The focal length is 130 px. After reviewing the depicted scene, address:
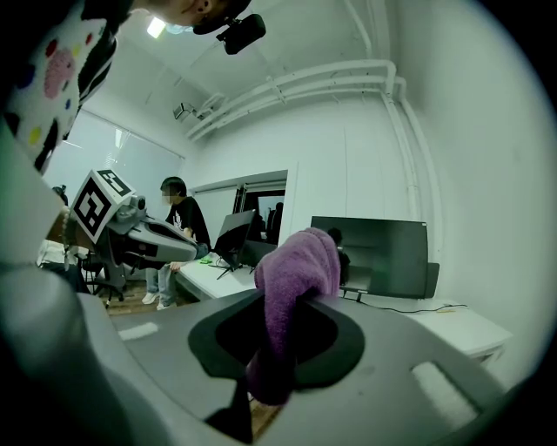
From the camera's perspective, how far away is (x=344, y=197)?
3.504ft

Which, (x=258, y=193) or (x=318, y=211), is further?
(x=258, y=193)

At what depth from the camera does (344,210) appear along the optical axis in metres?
1.047

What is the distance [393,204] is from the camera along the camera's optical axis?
862 millimetres

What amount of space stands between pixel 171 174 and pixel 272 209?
7.541 feet

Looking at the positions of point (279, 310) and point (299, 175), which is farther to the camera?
point (299, 175)

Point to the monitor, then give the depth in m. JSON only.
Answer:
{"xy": [383, 253], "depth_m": 0.525}

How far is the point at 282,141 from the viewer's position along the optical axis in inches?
60.77

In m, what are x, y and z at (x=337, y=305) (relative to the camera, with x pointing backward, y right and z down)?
(-0.070, 0.037, 0.052)

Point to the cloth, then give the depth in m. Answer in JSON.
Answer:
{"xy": [292, 293], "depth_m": 0.083}

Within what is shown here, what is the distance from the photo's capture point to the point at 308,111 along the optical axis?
4.849 ft

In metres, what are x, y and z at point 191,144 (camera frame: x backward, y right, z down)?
(-2.443, -1.953, -1.764)

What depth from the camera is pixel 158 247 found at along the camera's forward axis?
0.457ft

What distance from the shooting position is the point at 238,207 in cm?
189.3

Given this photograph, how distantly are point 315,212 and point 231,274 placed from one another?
88.0 cm

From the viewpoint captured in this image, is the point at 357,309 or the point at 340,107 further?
the point at 340,107

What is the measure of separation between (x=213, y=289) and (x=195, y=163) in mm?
3002

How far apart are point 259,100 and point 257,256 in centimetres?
207.4

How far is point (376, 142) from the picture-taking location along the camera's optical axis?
1004 mm
